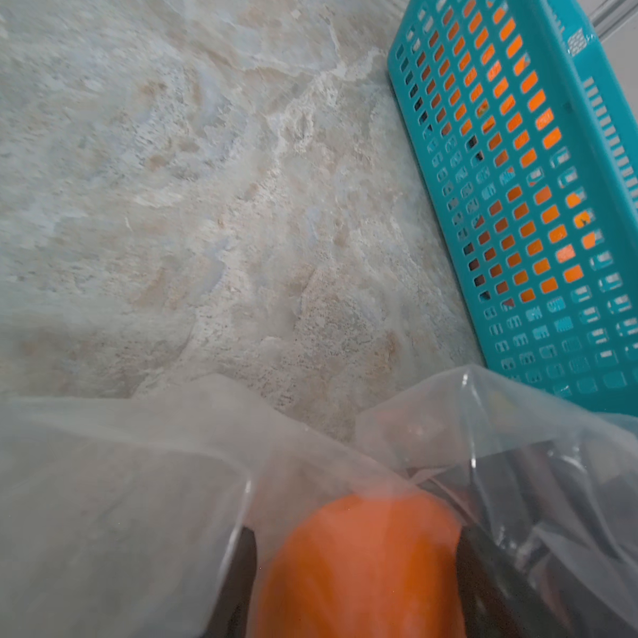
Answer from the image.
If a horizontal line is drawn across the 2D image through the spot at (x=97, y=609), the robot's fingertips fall above it.
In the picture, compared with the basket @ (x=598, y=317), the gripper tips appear lower.
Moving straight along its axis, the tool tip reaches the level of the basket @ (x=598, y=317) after 0.096 m.
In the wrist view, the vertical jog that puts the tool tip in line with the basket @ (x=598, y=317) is 0.017 m up.
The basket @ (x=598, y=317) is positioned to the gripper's right.
